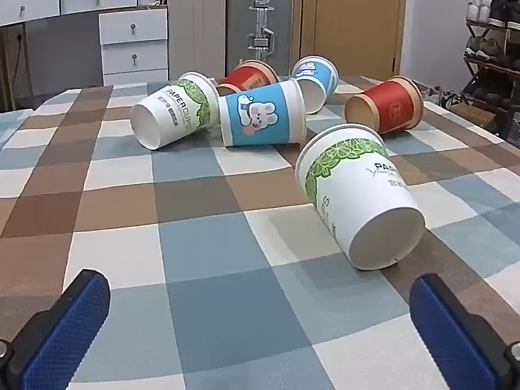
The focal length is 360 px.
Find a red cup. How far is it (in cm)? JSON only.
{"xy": [389, 106], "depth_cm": 45.3}
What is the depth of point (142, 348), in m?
0.18
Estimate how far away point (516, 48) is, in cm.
150.3
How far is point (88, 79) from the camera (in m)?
2.12
